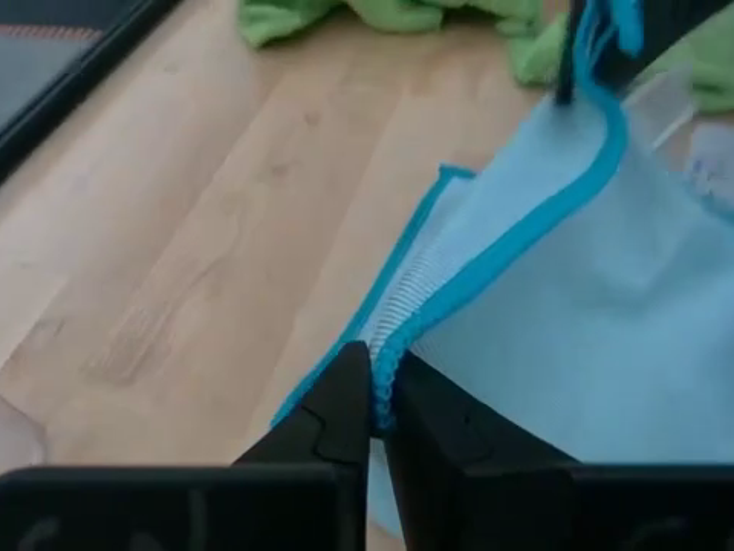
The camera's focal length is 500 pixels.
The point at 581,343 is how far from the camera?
20.3 cm.
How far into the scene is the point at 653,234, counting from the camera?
22.4 cm.
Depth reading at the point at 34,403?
22.7 cm.
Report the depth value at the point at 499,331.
20.0 cm.
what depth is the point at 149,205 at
30.1 cm.
